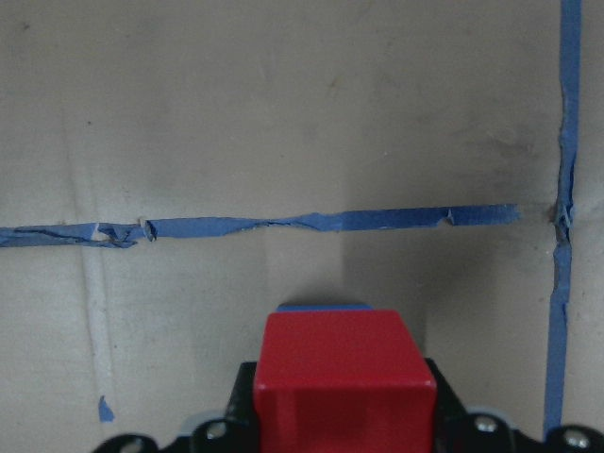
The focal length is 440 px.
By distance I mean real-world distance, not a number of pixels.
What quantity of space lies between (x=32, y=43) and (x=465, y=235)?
227mm

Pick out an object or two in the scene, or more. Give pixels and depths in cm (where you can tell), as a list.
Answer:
- red block (345, 366): 12.8 cm
- blue block (324, 308)

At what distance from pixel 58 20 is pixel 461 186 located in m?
0.206

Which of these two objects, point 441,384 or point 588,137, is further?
point 588,137

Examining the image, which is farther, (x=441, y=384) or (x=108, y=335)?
(x=108, y=335)

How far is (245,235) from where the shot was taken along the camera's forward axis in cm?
21.9

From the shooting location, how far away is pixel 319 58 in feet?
0.676

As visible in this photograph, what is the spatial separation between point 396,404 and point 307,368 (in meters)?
0.027

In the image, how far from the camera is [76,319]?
0.225m

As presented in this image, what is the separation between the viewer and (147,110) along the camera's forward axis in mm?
209

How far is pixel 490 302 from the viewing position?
22.6cm

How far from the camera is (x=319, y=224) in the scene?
0.716 ft

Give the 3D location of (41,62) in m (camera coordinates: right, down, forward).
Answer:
(-0.123, -0.077, 0.205)

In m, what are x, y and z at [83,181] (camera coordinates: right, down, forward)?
(-0.107, -0.022, 0.214)

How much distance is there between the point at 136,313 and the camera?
22.5 cm

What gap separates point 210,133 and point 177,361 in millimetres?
119

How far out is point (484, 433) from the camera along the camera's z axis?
106 mm
